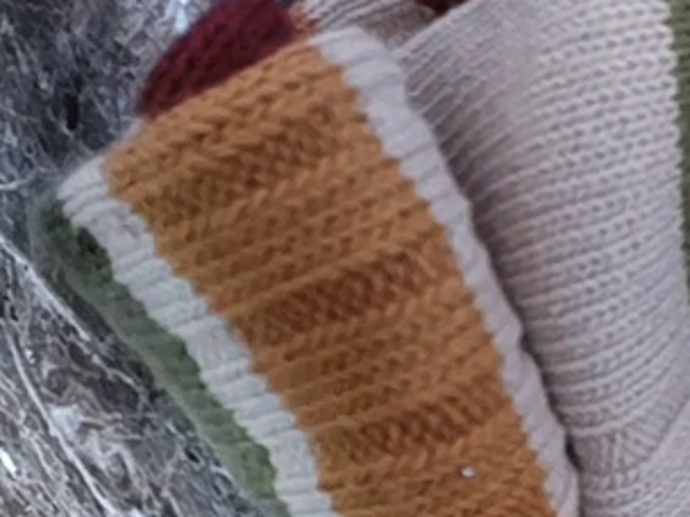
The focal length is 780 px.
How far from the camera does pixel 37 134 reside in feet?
0.378

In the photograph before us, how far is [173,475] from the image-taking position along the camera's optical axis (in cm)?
11.6

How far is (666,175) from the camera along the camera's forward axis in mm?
57

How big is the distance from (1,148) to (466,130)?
90 millimetres

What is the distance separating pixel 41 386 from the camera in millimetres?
125

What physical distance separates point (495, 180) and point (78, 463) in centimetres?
9.7

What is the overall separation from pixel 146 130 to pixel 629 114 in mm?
36

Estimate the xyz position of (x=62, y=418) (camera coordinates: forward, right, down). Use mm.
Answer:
(125, -48, 26)

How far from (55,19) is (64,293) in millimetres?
42

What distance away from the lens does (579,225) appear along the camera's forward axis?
0.190ft

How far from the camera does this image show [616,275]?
0.059 meters

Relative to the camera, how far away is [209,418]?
0.215ft

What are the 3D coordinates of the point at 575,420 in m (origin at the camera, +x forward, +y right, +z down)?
(0.063, 0.019, 0.014)

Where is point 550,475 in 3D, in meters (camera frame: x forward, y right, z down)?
(0.060, 0.017, 0.018)

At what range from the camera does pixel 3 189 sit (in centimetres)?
12.1

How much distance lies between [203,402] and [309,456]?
1.1cm

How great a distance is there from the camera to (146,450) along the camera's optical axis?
11.7 centimetres
